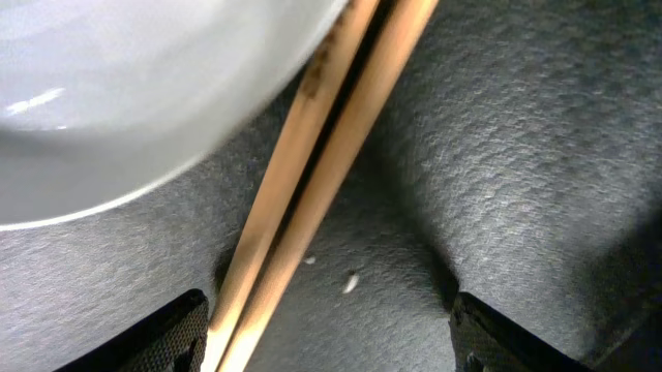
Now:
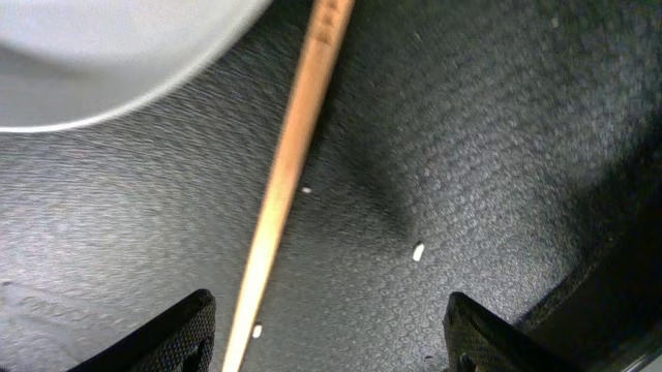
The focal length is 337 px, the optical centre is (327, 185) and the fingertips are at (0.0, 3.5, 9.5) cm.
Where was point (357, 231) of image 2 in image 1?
[377, 288]
